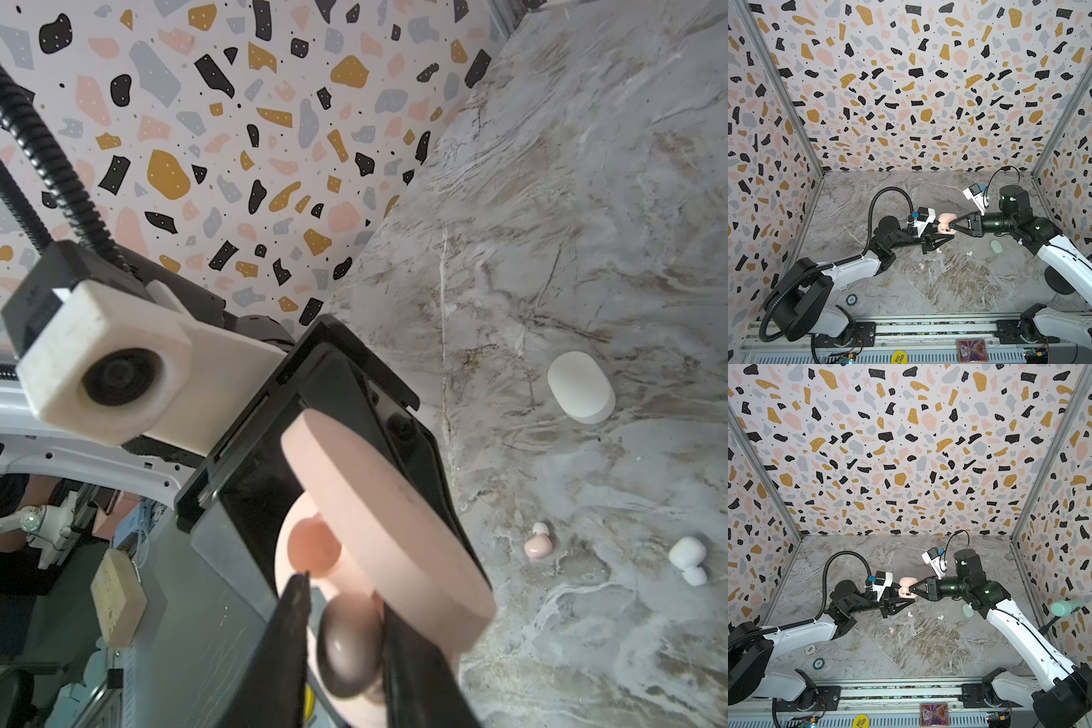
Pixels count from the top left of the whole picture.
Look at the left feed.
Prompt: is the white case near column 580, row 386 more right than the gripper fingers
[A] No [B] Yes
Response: [B]

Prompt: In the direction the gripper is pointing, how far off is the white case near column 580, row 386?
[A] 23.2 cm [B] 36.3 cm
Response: [A]

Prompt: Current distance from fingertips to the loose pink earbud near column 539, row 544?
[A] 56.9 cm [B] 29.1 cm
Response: [B]

